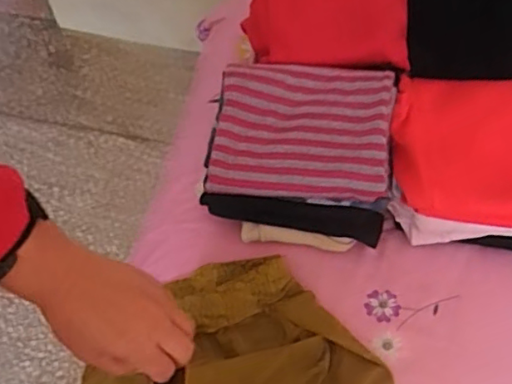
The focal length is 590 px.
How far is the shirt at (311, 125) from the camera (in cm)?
72.5
